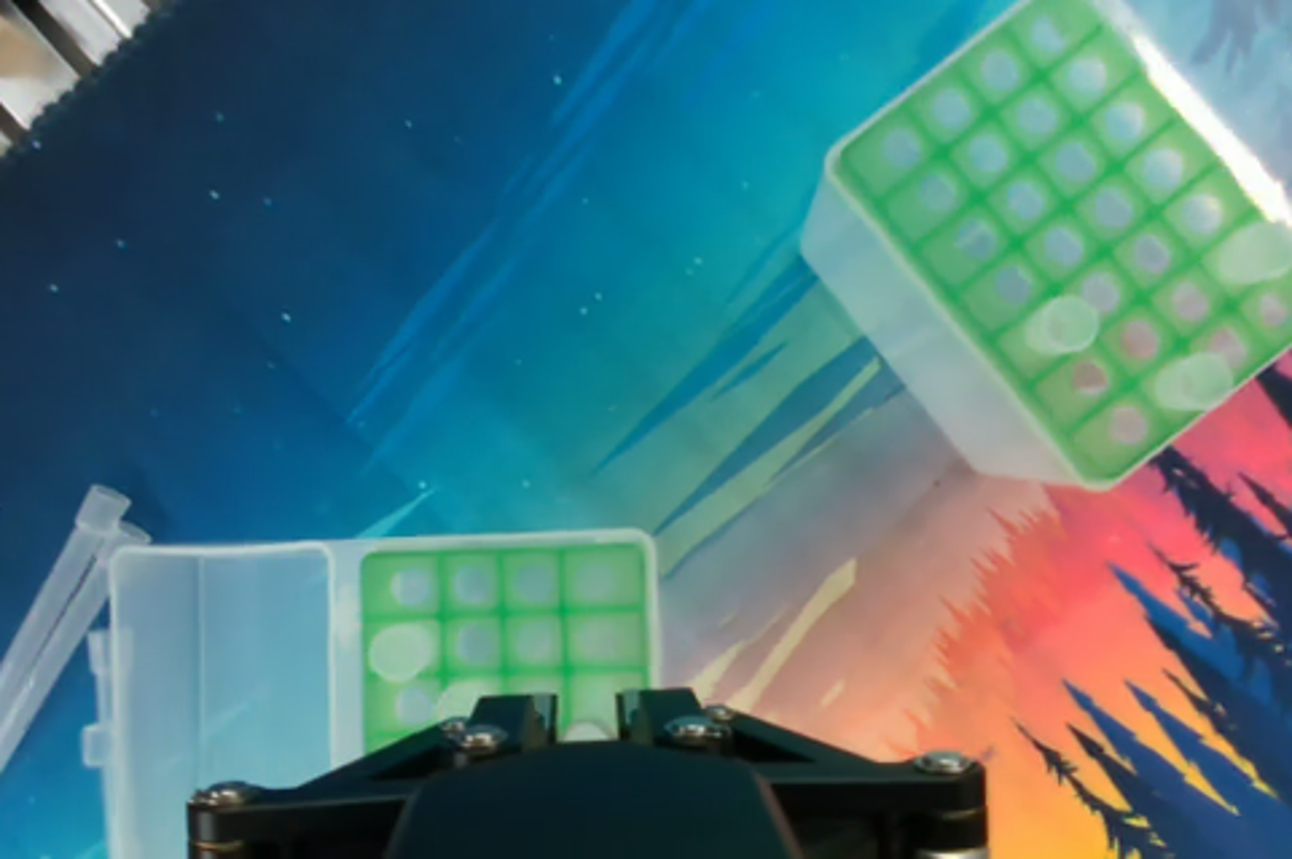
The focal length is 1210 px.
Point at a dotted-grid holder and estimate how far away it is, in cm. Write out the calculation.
Pixel: (1075, 226)
Edge pixels: (945, 64), (1220, 398)
Size in the image = √((1220 − 945)² + (398 − 64)²) = 433 px
True size ≈ 12.1 cm
Depth = focal length × true size ÷ size in the image = 1210 × 12.1 ÷ 433 = 33.8 cm
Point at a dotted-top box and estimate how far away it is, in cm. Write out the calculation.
Pixel: (514, 618)
Edge pixels: (364, 651), (649, 642)
Size in the image = √((649 − 364)² + (651 − 642)²) = 285 px
True size ≈ 8.2 cm
Depth = focal length × true size ÷ size in the image = 1210 × 8.2 ÷ 285 = 34.8 cm
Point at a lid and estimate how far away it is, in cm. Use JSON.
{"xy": [1277, 28], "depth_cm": 48.0}
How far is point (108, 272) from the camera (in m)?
0.50
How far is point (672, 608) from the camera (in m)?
0.48
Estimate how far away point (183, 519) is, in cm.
49.2
